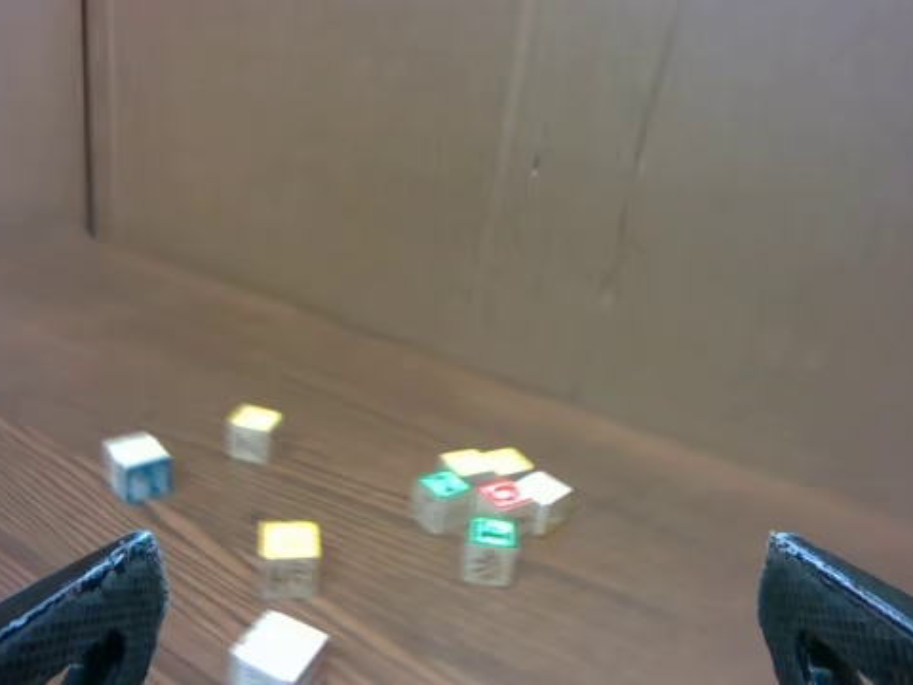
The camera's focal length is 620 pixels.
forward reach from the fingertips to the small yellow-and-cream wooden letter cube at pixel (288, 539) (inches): 8
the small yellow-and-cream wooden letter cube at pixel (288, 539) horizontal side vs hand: left
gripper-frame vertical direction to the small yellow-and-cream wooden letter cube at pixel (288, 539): down
